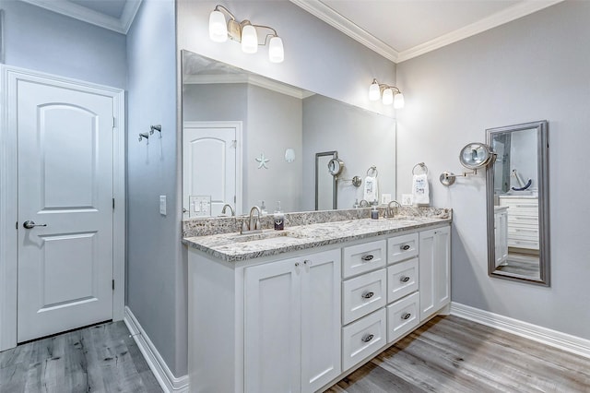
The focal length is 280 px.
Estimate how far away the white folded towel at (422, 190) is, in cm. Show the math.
Edge pixels: (420, 173), (421, 204)
True span ≈ 31.1 cm
Span in the image = √((421 - 420)² + (204 - 173)²) = 31 px
Depth = focal length × true span / span in the image = 280 × 31.1 / 31 = 280.9 cm
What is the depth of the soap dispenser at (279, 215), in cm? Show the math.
Edge pixels: (279, 201), (279, 230)
True span ≈ 20.3 cm
Span in the image = 230 - 201 = 29 px
Depth = focal length × true span / span in the image = 280 × 20.3 / 29 = 196.0 cm
